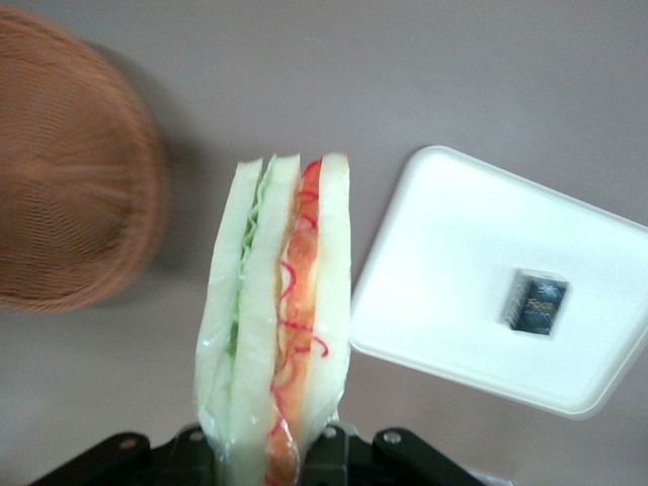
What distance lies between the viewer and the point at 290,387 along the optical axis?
0.105 metres

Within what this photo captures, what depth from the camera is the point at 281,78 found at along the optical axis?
40.9cm

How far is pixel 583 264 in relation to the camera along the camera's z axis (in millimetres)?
476

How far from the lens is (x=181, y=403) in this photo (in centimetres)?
52.1

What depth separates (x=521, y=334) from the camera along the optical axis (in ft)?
1.646

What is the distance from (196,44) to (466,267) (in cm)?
38.6

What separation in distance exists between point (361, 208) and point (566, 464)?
488mm

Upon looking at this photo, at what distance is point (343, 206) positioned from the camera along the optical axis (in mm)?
138

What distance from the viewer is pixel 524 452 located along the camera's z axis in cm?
56.0

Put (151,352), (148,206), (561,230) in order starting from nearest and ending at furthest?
(148,206), (561,230), (151,352)

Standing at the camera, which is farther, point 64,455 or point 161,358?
point 64,455

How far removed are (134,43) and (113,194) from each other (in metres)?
0.156

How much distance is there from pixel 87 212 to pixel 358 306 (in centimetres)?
32.5

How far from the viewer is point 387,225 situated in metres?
0.456

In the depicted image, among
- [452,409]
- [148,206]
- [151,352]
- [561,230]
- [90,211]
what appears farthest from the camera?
[452,409]

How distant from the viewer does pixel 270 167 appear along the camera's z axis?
151 millimetres

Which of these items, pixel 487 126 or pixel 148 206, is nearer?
pixel 148 206

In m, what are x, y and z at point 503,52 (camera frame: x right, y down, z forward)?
(0.185, -0.205, 0.408)

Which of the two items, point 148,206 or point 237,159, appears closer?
point 148,206

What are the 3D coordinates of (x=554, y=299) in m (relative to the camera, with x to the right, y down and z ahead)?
(0.272, 0.061, 0.467)

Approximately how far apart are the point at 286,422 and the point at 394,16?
41.4 cm

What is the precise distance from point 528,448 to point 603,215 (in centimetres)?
34.1

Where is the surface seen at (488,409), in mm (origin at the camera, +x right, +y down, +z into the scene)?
(222, 222, 536)
